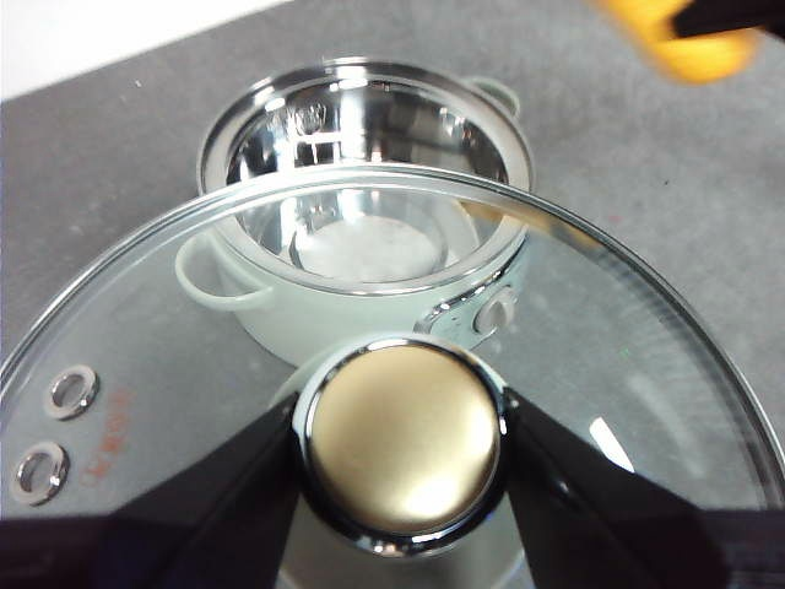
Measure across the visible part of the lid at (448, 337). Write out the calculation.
Actual size ≈ 22.3 cm
Opposite edges: (19, 345), (706, 333)
Size in the image = √((706 − 19)² + (345 − 333)²) = 687 px
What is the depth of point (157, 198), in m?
0.55
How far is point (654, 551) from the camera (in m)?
0.07
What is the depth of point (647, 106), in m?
0.68
